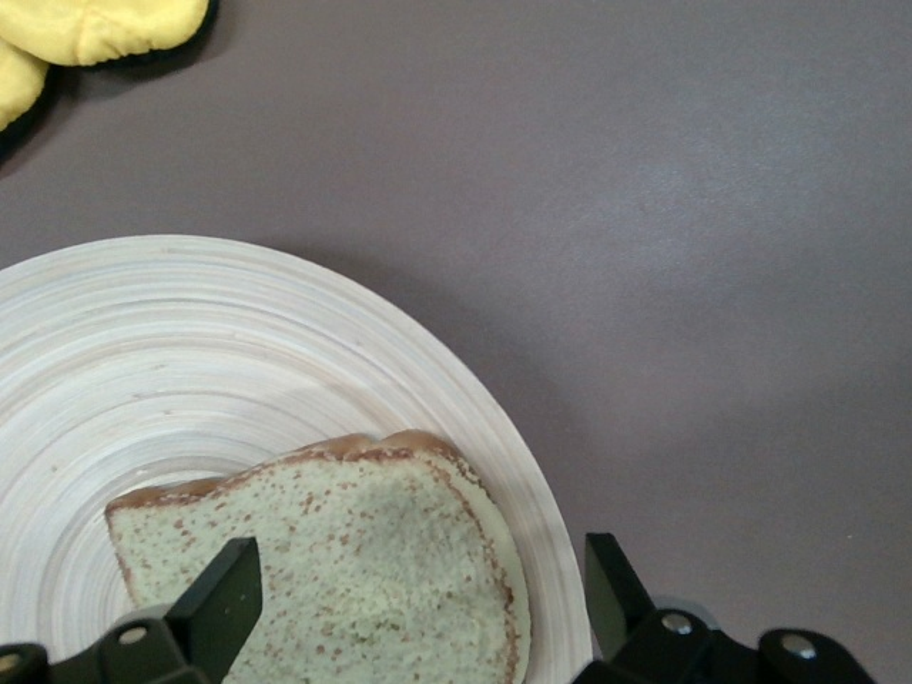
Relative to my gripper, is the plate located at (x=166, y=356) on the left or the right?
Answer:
Left
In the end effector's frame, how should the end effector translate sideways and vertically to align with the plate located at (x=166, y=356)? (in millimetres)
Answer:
Left 99 millimetres, up 50 millimetres
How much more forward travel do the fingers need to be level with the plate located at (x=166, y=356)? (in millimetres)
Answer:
49 millimetres
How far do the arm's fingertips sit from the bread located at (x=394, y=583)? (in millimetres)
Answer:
32 millimetres
